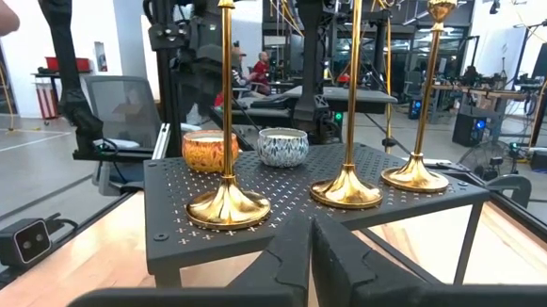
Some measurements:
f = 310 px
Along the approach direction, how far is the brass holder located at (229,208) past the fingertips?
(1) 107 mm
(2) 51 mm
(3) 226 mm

1

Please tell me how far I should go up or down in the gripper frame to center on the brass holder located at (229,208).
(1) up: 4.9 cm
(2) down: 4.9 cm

2

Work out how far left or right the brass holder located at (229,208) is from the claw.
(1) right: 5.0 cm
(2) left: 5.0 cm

2

